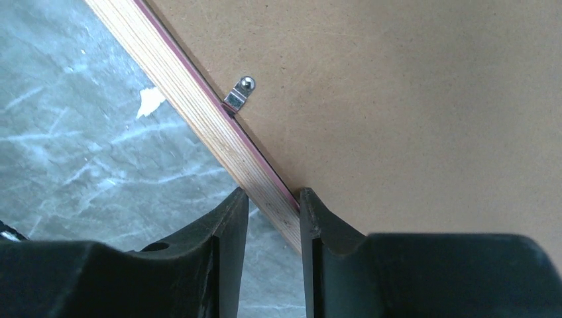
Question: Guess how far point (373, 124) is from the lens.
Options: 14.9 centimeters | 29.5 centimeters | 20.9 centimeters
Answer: 14.9 centimeters

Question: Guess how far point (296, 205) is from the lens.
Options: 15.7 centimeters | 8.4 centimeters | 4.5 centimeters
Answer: 15.7 centimeters

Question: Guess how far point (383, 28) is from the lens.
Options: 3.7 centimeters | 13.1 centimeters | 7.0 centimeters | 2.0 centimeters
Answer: 13.1 centimeters

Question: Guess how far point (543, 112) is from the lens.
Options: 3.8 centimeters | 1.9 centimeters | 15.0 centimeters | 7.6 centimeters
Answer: 15.0 centimeters

